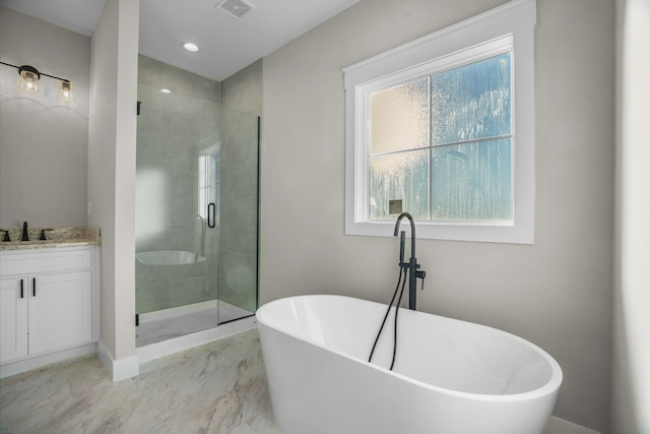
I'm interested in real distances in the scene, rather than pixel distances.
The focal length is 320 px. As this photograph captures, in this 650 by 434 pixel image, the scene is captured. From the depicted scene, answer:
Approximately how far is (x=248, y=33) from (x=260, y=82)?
0.50 m

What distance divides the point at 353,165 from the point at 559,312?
1.49 meters

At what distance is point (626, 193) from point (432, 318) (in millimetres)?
977

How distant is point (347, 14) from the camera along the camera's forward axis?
7.96 ft

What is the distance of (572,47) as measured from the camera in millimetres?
1475

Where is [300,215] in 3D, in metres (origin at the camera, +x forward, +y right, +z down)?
(2.75, -0.21, -0.01)

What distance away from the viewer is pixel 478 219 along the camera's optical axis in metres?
1.85

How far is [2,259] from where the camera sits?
6.80 feet

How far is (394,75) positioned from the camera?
7.09ft

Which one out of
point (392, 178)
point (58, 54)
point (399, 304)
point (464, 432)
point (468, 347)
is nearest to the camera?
point (464, 432)

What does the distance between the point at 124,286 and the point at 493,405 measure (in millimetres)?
2205

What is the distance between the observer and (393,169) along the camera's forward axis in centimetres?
225

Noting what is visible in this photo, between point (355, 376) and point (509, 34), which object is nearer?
point (355, 376)

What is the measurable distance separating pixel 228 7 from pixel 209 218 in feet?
5.57

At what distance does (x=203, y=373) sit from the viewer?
85.7 inches

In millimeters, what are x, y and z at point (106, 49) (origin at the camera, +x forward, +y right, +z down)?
(2387, -1639, -1255)

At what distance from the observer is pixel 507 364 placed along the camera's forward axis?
1383mm

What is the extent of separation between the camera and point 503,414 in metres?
0.95

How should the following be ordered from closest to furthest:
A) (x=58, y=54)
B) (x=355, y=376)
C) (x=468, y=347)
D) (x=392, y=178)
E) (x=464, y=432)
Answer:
(x=464, y=432) < (x=355, y=376) < (x=468, y=347) < (x=392, y=178) < (x=58, y=54)

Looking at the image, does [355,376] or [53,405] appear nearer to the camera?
[355,376]

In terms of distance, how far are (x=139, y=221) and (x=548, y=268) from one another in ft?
8.82

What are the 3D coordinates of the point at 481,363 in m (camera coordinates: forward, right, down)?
(1.48, 0.73, 0.68)

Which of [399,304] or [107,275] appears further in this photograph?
[107,275]
